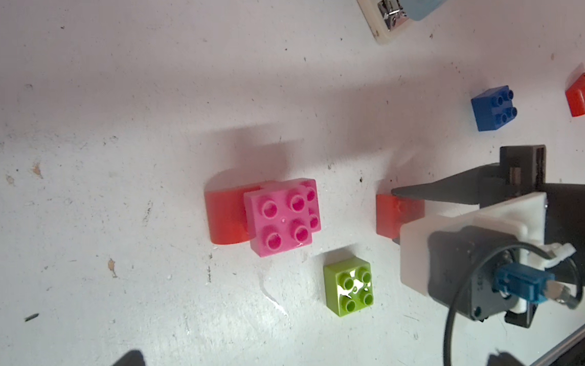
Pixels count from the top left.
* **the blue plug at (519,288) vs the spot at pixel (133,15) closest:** blue plug at (519,288)
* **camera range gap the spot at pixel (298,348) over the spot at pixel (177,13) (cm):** 4.5
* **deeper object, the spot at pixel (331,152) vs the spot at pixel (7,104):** spot at pixel (331,152)
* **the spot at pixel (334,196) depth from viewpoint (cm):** 26.6
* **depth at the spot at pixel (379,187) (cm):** 28.3
